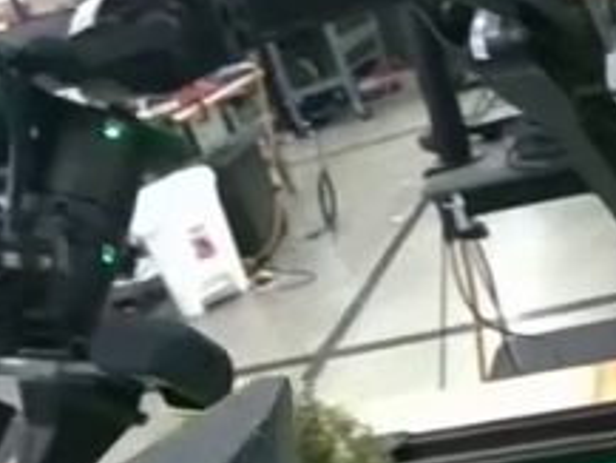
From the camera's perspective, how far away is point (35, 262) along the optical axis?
0.412 metres

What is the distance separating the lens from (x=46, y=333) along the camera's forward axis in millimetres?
417

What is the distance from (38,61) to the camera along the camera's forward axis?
43.7cm

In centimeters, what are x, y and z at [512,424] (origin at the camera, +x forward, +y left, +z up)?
(83.0, -19.0, -17.8)

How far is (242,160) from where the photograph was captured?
4.724 m

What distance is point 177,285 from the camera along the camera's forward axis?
13.739ft

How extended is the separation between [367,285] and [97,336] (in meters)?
3.504

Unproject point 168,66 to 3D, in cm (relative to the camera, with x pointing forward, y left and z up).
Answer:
(45.0, 6.4, 7.8)

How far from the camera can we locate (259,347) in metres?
3.654

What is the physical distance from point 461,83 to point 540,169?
179 millimetres

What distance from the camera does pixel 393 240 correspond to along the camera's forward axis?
4309 millimetres

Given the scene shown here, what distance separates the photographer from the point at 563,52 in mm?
548

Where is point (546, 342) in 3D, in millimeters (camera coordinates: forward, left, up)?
(2793, -745, -344)

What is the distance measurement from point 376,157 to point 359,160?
0.118 m

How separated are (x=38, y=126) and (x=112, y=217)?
0.054 metres

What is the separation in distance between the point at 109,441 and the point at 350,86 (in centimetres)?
541.1

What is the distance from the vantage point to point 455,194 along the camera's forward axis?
4.047 ft
